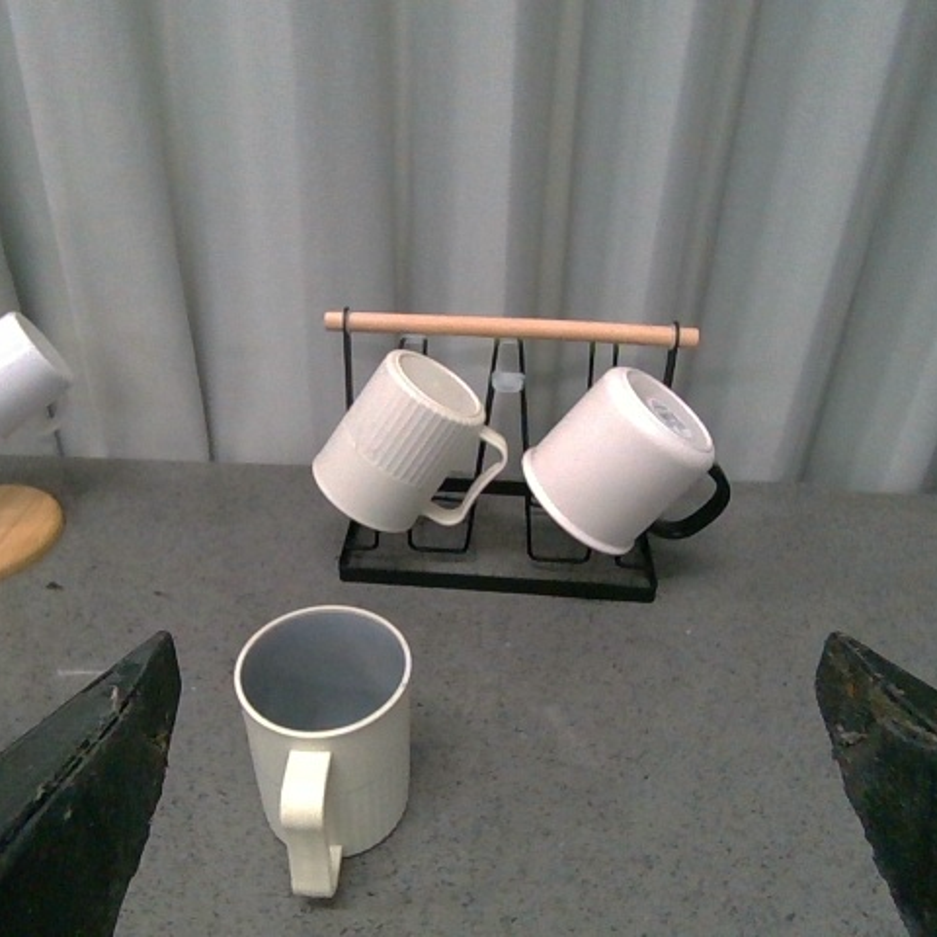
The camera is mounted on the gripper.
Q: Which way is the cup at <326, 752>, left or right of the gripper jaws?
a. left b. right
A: a.
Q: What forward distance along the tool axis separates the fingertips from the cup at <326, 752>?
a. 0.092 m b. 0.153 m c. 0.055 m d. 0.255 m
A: b.
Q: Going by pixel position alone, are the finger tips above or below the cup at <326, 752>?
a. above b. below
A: a.
